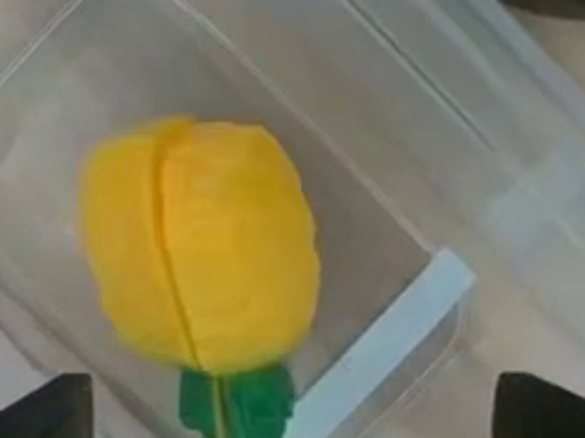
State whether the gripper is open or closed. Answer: The gripper is open.
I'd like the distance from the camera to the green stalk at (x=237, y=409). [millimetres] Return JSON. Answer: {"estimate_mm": 177}
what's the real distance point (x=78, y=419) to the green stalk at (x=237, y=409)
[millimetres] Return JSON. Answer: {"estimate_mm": 88}
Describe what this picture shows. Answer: A yellow, rounded object with a green part at its lower end lies in a clear plastic container with a pale strip across one corner, and dark gripper tips show at the bottom corners of the view.
